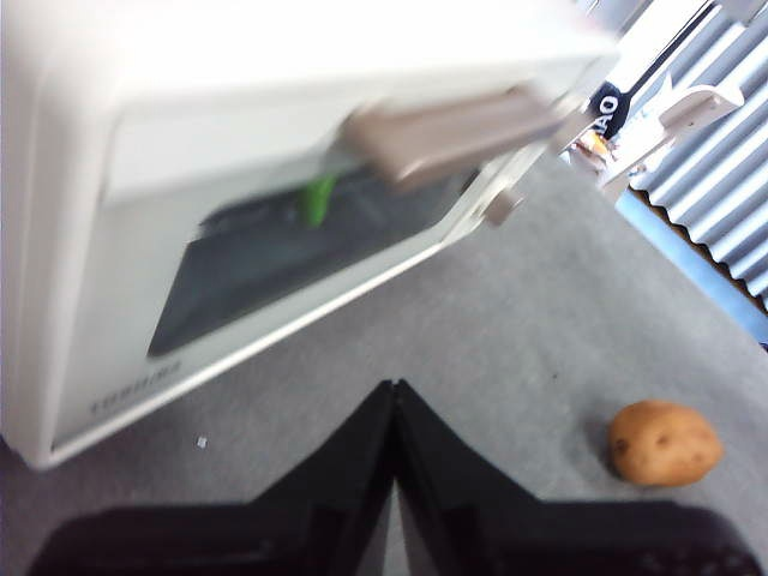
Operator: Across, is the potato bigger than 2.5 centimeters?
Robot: Yes
